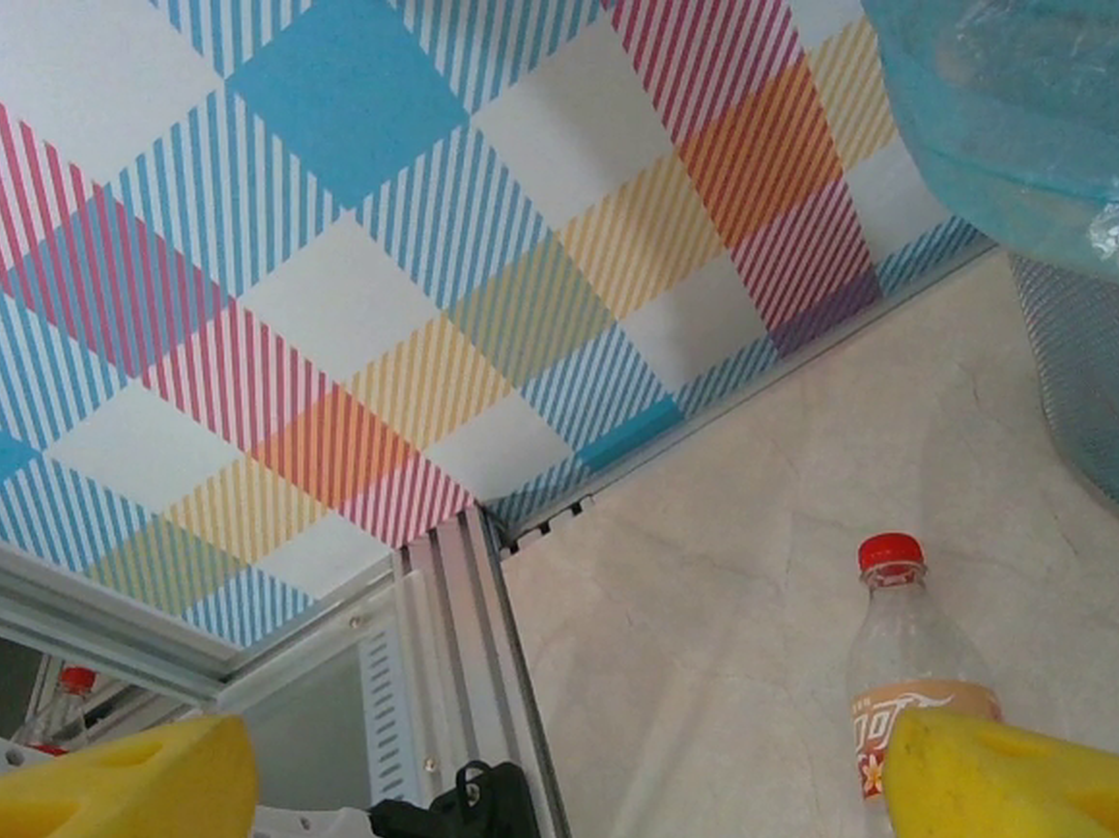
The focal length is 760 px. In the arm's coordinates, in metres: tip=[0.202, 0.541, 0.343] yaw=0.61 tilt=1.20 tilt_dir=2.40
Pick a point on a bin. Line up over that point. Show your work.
Bin: at (1114, 385)
Where the gripper would land: below the picture
Offset right in the picture ≈ 0.136 m
Offset up in the picture ≈ 0.182 m
Picture right, in the arm's axes = (cos(yaw), sin(yaw)) = (cos(0.61), sin(0.61)) = (0.820, 0.573)
Picture up, in the arm's axes = (-sin(yaw), cos(yaw)) = (-0.573, 0.820)
Move = offset right × picture right + offset up × picture up = 0.136 × (0.820, 0.573) + 0.182 × (-0.573, 0.820) = (0.007, 0.227) m
Target = tip + move = (0.202, 0.541) + (0.007, 0.227) = (0.209, 0.768) m
Length of the move = √(0.007² + 0.227²) = 0.227 m
Already lined up (within 0.02 m)? 0.227 ≥ 0.02, so no
